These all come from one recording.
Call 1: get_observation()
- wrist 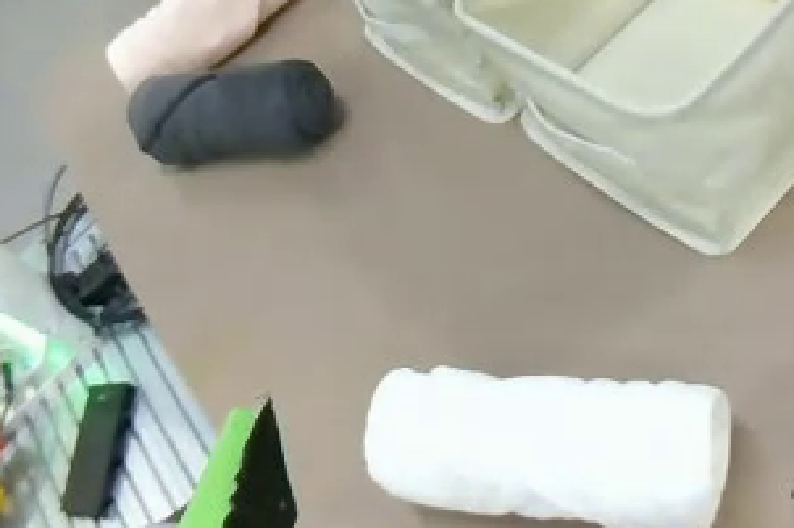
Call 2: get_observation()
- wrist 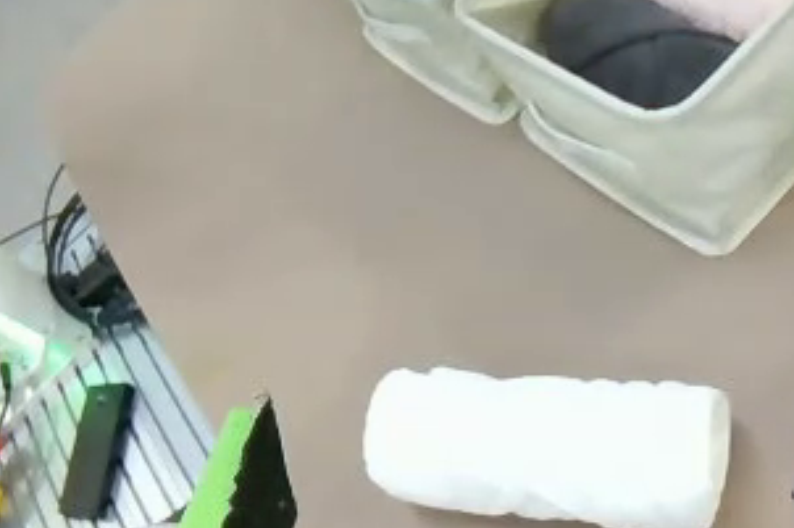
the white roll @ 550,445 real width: 0.08 metres
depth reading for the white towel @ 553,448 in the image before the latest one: 0.49 metres
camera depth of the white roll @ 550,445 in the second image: 0.50 metres
